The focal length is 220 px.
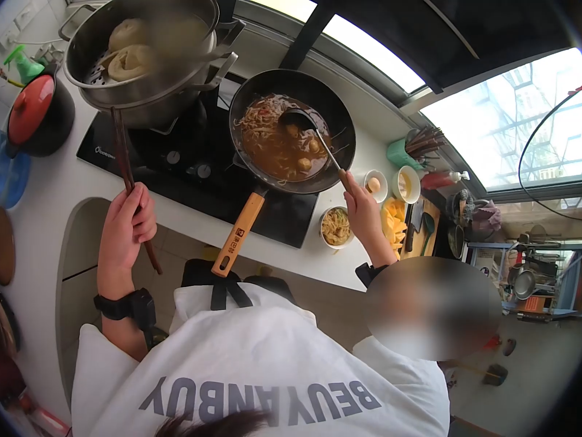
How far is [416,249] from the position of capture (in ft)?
2.753

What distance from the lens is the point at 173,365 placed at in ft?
0.628

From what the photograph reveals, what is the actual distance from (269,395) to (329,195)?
0.600 meters

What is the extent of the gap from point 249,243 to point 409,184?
0.643 m

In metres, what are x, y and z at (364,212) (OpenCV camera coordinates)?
(0.144, -0.010, 0.424)

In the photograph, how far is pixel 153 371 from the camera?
0.571ft

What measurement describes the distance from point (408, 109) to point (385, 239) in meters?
0.469

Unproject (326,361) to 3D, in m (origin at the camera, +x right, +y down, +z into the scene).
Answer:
(0.054, 0.206, 0.273)

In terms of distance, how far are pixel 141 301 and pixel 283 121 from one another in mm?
496

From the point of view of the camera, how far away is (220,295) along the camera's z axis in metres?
0.452

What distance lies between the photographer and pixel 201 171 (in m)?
0.522

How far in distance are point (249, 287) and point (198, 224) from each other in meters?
0.217

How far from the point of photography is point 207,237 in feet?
1.844

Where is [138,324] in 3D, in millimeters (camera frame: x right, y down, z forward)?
(-227, 166, 253)

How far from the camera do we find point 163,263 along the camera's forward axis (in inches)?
45.19

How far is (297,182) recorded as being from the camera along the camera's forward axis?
0.547 meters

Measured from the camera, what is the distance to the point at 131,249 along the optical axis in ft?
0.801
